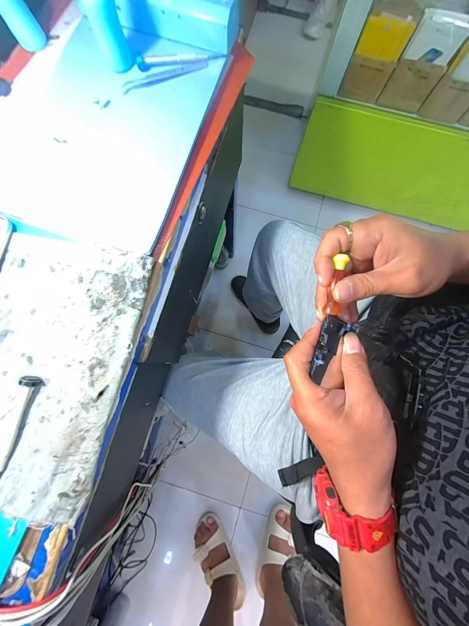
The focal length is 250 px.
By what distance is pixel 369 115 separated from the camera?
0.786 meters

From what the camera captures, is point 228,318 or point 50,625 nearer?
point 50,625

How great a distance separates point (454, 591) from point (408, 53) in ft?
3.257

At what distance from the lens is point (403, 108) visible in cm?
74.6

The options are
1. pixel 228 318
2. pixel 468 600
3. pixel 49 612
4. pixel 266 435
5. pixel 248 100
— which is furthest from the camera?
pixel 248 100

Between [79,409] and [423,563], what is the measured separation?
32.8 cm

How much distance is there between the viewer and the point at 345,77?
71.4cm

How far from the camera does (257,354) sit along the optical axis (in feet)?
3.552

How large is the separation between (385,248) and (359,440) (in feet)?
0.510

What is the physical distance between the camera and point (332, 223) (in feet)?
3.970

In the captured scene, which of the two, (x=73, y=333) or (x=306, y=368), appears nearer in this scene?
(x=306, y=368)

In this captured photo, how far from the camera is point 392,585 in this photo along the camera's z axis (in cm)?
21.0

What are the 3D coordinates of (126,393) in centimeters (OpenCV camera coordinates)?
(-13.6, 10.1, 32.0)

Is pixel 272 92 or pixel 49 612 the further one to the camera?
pixel 272 92

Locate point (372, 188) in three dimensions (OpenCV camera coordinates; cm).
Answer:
(58.1, -52.0, 106.3)

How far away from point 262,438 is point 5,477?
346 millimetres

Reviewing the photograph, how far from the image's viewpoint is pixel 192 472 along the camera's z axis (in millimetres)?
1022

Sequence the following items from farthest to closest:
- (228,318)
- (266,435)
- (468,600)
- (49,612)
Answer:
1. (228,318)
2. (266,435)
3. (49,612)
4. (468,600)

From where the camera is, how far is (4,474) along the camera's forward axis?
0.838ft

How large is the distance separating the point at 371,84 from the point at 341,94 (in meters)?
0.084

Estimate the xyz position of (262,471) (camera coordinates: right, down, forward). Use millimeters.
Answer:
(50, 282, 452)

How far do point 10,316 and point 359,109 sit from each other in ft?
3.349

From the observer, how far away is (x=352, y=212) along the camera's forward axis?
121.5cm
